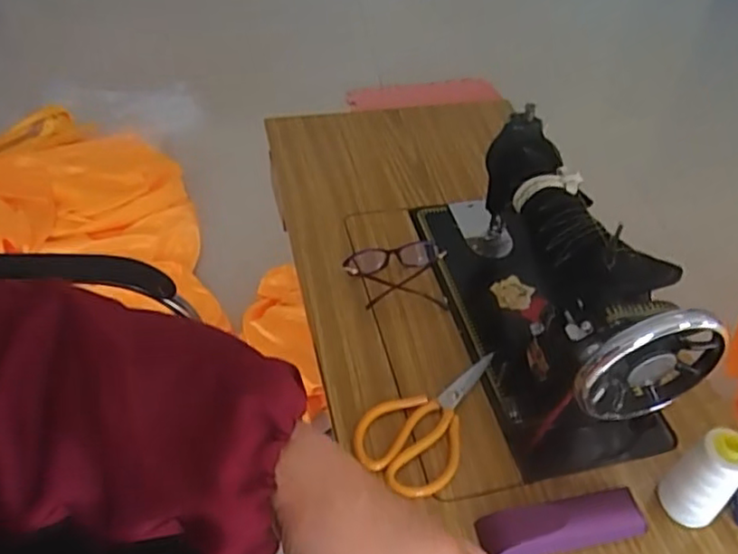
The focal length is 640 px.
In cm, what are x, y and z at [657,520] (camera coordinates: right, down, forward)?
(27.8, 23.5, 60.4)

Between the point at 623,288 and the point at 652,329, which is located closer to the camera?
the point at 652,329

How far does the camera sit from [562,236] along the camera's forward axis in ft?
1.982

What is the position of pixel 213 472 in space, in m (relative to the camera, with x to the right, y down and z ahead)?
(-0.059, 0.074, 0.248)

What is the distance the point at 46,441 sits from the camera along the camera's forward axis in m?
0.276

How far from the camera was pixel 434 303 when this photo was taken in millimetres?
765

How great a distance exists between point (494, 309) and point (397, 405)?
25.3 cm

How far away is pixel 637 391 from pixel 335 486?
395 millimetres

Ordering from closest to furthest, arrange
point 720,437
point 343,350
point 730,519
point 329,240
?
point 720,437 < point 730,519 < point 343,350 < point 329,240

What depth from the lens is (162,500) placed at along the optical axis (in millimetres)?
256

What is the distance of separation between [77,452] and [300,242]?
1.906 ft

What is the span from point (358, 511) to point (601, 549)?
0.406 metres

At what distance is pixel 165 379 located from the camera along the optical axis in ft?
0.894

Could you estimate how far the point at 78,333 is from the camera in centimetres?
28.7

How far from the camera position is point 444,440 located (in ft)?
2.109

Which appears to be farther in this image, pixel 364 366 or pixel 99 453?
pixel 364 366

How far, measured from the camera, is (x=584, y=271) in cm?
56.9

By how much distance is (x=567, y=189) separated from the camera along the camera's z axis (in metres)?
0.670

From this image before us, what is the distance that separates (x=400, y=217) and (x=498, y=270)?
0.155 meters

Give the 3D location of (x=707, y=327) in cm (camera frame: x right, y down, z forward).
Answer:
(27.4, 4.1, 50.6)

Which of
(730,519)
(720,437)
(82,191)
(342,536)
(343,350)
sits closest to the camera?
(342,536)

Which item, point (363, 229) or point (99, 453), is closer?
point (99, 453)

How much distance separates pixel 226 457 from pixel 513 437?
467mm
